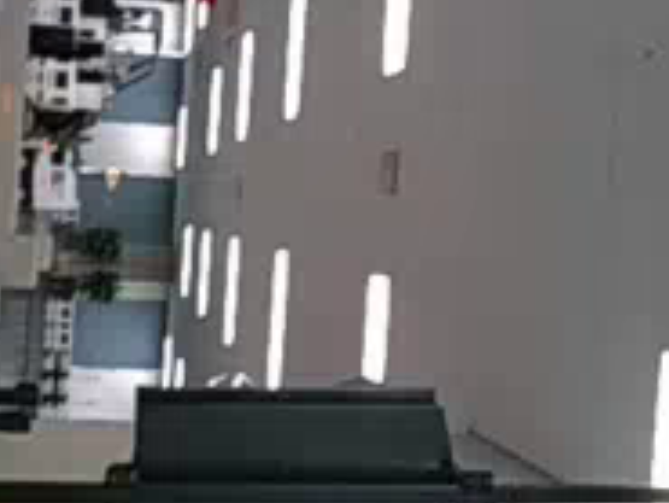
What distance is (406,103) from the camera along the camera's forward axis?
171.04 inches

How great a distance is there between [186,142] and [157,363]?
10.882 feet

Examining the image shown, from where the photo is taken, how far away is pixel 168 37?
11.00 metres

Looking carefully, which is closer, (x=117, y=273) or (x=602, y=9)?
(x=602, y=9)

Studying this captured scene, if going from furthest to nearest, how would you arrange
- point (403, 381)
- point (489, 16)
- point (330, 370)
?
point (330, 370) → point (403, 381) → point (489, 16)

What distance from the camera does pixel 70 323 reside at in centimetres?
1093.1

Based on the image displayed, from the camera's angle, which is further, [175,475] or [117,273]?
[117,273]

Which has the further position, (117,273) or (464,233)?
(117,273)

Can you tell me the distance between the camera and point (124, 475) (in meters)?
1.60

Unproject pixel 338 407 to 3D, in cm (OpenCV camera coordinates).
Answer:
(0.1, 35.1, 181.0)

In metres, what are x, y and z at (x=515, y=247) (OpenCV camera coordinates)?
(0.697, -0.017, 3.263)

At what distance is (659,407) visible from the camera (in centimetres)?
246.0

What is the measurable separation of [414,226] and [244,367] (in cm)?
408.9

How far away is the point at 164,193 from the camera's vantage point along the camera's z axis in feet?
37.67

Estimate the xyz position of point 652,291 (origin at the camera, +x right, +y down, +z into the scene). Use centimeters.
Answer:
(93.0, 11.6, 251.9)

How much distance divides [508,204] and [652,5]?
3.209 feet

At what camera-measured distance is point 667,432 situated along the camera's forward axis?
242.4 centimetres

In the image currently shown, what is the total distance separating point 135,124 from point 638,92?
9.65m

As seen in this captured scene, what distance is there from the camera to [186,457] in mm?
1652

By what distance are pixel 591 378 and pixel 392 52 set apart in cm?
243.2

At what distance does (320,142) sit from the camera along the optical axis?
230.85 inches

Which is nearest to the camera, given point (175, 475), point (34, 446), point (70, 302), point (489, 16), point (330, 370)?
point (175, 475)

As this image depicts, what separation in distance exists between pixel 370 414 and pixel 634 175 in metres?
1.31
